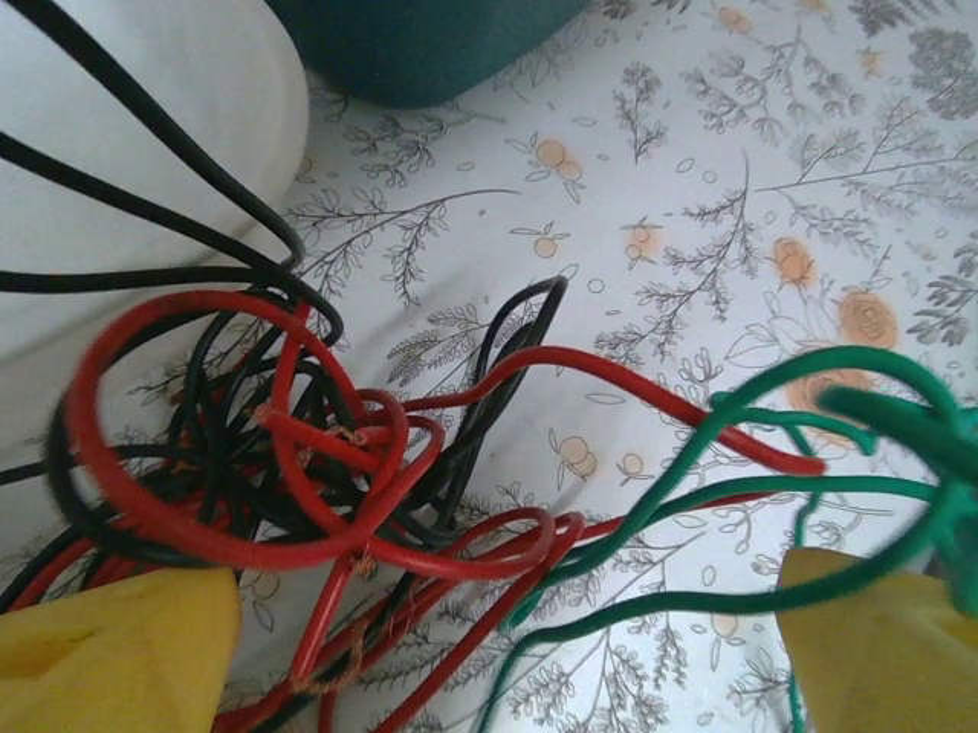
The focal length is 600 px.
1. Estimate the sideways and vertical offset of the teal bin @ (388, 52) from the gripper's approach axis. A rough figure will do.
left: 4 cm, up: 8 cm
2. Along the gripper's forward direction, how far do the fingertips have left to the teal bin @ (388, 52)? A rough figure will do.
approx. 14 cm
